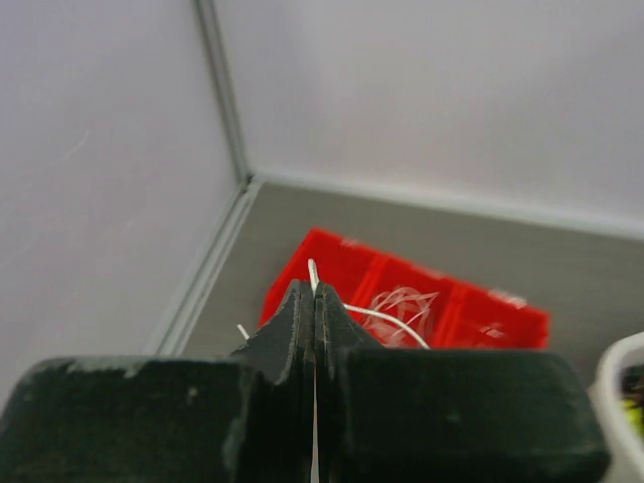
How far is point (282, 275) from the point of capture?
22.53 inches

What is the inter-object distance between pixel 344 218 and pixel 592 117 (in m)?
0.419

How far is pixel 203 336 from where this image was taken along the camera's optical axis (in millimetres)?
599

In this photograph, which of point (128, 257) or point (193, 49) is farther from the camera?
point (193, 49)

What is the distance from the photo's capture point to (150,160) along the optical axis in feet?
1.798

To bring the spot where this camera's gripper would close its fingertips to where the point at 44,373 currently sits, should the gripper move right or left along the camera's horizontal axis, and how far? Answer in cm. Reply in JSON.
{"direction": "left", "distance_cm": 2.0}

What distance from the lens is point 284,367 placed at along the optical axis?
0.236 ft

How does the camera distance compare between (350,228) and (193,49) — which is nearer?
(193,49)

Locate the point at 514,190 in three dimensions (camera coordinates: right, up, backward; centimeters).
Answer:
(35.0, 9.7, -71.7)

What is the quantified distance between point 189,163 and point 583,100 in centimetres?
60.7

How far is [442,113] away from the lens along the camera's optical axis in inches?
25.01

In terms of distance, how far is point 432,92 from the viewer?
61.2 centimetres

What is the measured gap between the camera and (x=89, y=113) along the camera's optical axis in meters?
0.430

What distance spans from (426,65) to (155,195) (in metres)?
0.442

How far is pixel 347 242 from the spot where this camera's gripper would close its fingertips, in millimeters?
455

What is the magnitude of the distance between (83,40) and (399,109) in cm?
44.8

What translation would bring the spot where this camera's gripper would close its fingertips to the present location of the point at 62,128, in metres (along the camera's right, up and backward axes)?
(-0.264, 0.137, -0.252)

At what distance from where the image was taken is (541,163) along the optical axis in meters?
0.661

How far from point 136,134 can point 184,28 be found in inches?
7.23

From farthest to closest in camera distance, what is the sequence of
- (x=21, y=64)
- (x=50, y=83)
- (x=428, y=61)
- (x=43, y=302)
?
(x=428, y=61) > (x=43, y=302) > (x=50, y=83) > (x=21, y=64)

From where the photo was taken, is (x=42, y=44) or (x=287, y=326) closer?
(x=287, y=326)

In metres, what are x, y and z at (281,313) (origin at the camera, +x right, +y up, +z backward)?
(-0.011, -0.019, -0.109)

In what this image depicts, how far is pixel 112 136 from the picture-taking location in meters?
0.469

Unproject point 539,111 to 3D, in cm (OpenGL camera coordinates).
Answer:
(33.0, 20.2, -59.5)

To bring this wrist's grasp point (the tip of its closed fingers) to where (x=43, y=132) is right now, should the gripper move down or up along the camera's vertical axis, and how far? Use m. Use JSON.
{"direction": "up", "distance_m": 0.127}

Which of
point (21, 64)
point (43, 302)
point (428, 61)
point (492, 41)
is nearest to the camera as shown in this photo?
point (21, 64)

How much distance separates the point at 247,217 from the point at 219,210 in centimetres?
7.1
